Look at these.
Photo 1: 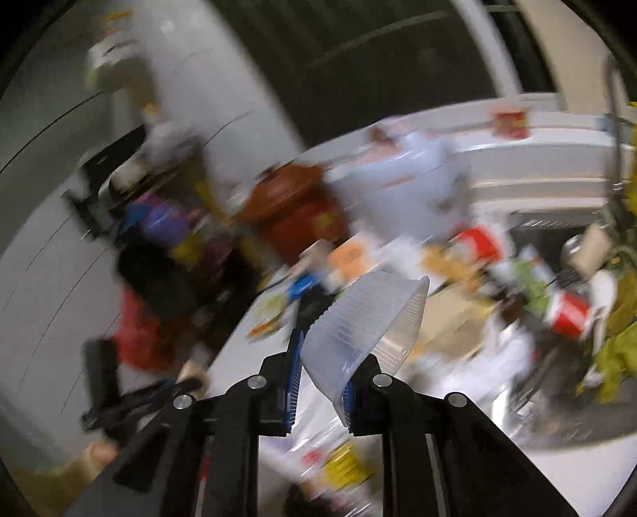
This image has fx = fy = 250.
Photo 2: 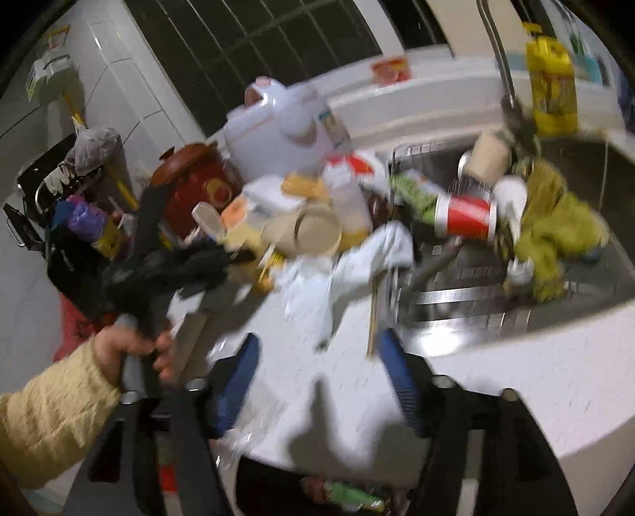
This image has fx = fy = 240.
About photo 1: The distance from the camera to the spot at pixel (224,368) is 461 mm.
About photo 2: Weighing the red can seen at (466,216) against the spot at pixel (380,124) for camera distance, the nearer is the red can seen at (466,216).
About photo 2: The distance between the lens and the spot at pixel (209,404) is 68 mm.
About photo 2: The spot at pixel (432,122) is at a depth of 419 mm.
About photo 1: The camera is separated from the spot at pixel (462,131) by 445 mm.
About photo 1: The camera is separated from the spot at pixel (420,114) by 471 mm.
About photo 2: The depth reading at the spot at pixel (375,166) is 338 mm.
